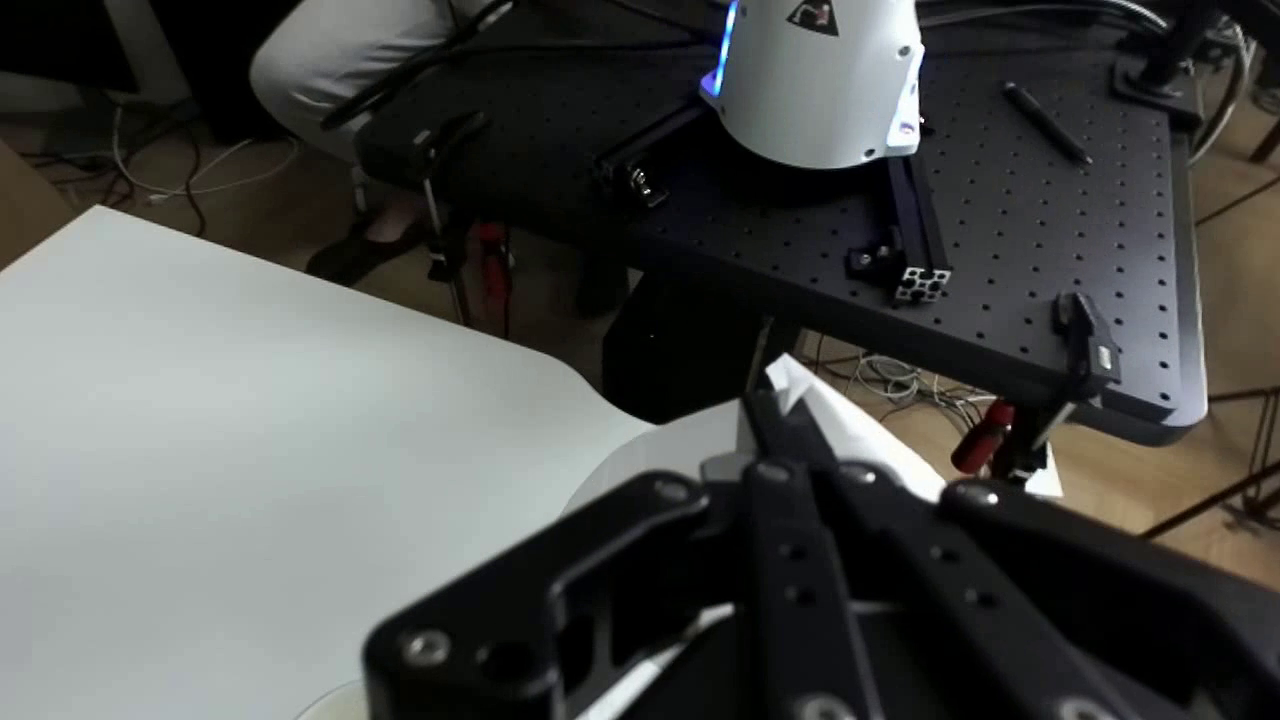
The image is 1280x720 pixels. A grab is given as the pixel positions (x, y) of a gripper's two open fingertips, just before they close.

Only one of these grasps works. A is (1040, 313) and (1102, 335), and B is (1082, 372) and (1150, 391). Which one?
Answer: A

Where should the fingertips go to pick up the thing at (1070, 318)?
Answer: [[1029, 328], [1137, 396]]

